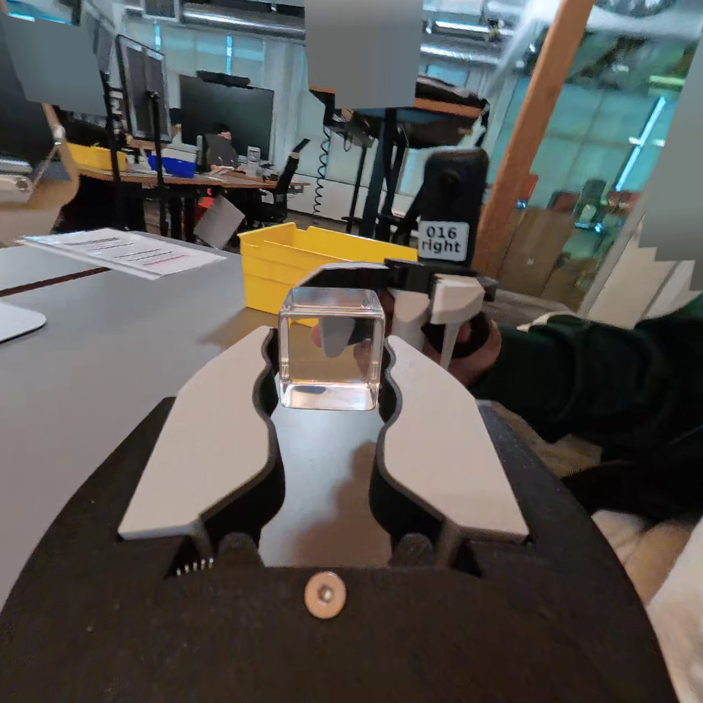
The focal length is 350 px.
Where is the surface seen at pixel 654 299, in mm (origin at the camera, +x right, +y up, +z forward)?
(2361, 401, 2892)

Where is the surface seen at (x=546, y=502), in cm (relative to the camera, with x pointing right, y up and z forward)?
(3.7, -2.9, 6.8)

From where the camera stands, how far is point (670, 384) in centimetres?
32.2

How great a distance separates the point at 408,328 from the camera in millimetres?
245

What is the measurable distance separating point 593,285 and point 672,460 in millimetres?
3971

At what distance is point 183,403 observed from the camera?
3.46 inches

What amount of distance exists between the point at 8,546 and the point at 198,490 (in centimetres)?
18.9

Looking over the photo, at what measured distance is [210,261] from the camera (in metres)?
0.664

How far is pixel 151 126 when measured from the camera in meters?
1.415

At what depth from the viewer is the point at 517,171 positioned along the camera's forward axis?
252.6 cm

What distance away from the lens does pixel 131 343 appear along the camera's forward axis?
35.2cm

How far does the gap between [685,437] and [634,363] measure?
71mm

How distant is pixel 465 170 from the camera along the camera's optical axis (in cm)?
25.3

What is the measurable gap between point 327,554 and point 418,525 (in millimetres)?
159

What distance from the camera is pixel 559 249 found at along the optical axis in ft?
13.456

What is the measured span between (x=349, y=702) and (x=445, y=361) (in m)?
0.178

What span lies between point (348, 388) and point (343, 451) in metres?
0.167

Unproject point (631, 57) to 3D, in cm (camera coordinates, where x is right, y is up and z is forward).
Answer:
(298.5, 316.6, 402.0)
